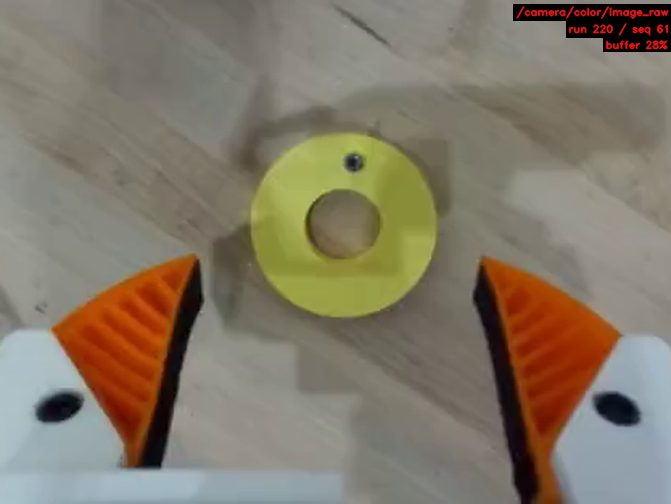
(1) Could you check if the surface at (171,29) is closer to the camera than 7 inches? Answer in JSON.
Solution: {"estimate": false}
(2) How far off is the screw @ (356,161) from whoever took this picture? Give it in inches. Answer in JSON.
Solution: {"estimate_in": 10.9}
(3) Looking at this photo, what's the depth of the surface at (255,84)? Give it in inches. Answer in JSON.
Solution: {"estimate_in": 11.3}
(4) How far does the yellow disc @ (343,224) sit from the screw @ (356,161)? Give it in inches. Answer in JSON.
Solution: {"estimate_in": 1.4}
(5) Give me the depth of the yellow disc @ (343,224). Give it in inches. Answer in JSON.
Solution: {"estimate_in": 11.7}
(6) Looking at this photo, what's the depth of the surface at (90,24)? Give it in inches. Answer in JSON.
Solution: {"estimate_in": 11.2}
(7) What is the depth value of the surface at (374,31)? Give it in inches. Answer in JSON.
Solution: {"estimate_in": 11.1}
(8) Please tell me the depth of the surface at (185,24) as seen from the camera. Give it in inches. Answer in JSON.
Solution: {"estimate_in": 11.1}
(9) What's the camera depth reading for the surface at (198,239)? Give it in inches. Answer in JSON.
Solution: {"estimate_in": 11.9}
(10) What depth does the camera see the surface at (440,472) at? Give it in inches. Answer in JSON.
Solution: {"estimate_in": 12.7}
